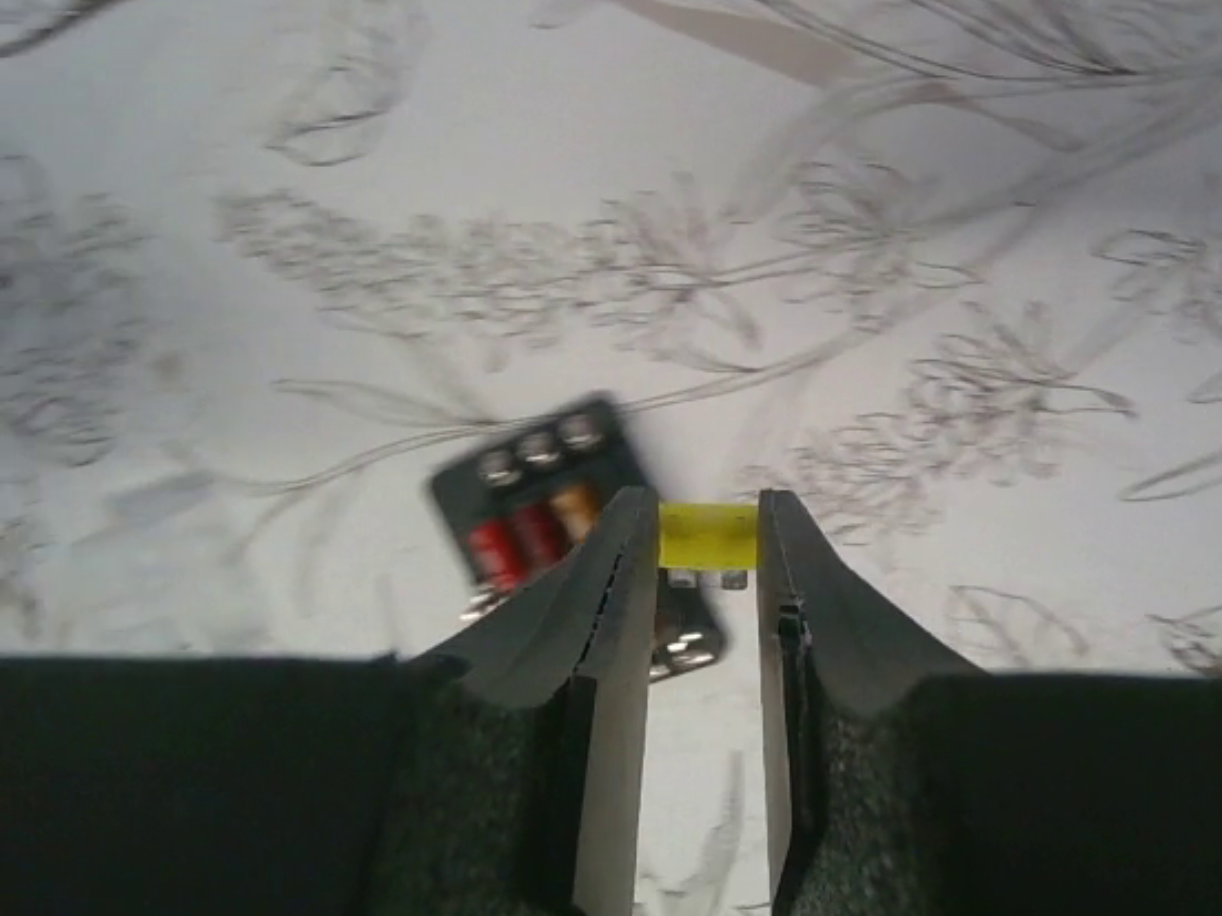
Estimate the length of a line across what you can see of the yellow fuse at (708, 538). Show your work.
Real size ≈ 1.1 cm
Edges: (708, 504), (708, 568)
Size in pixels = 568 - 504 = 64 px
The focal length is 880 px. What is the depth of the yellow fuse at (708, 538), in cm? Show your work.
Depth = focal length * real size / size in pixels = 880 * 1.1 / 64 = 15.1 cm
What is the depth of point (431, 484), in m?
0.27
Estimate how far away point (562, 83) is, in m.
0.24
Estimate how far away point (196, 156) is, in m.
0.27
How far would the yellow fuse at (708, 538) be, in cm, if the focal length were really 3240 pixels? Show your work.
Depth = focal length * real size / size in pixels = 3240 * 1.1 / 64 = 55.7 cm
